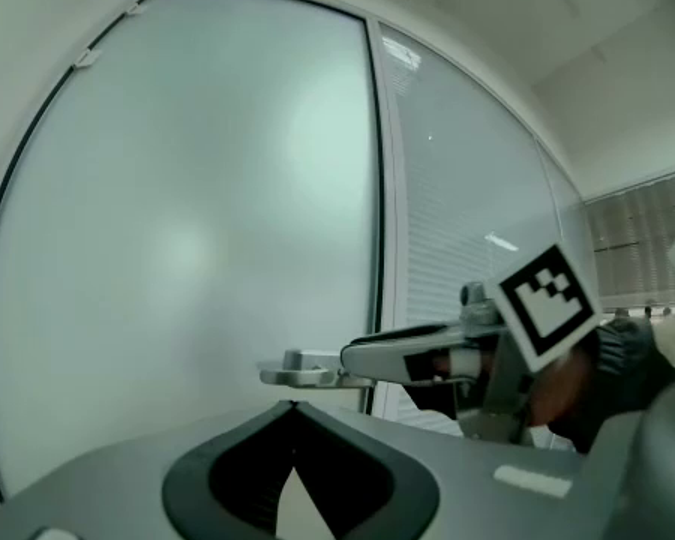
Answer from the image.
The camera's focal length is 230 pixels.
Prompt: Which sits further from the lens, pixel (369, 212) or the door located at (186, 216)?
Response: pixel (369, 212)

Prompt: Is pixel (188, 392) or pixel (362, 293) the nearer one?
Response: pixel (188, 392)

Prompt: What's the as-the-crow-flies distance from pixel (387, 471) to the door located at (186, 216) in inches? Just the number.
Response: 16.3

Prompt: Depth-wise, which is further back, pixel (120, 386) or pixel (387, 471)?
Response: pixel (120, 386)

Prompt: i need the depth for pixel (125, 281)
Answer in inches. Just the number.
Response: 10.5

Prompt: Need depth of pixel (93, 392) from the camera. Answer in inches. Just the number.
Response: 8.1

